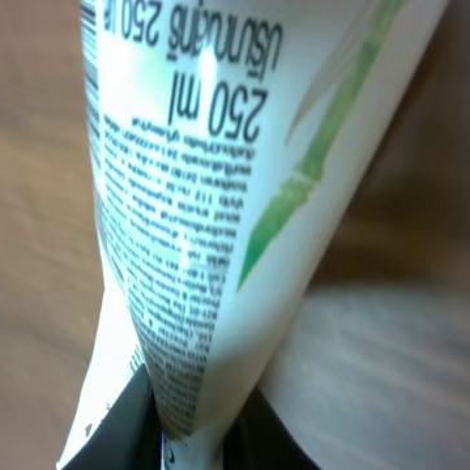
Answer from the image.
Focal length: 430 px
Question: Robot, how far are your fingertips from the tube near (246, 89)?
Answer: It's 6.7 cm.

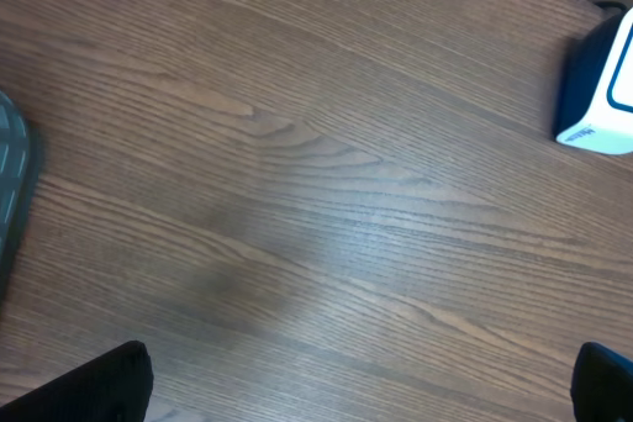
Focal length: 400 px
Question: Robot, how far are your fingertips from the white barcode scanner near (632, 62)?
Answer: It's 40.7 cm.

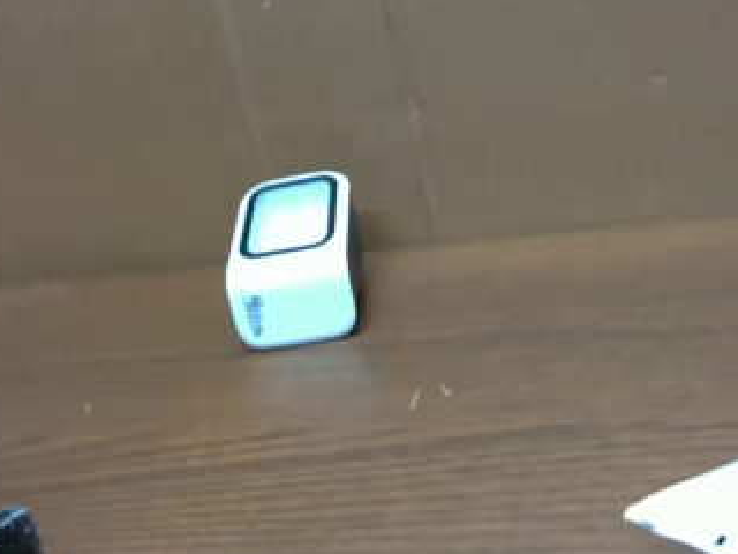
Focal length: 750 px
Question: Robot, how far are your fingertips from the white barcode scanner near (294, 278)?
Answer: It's 43.0 cm.

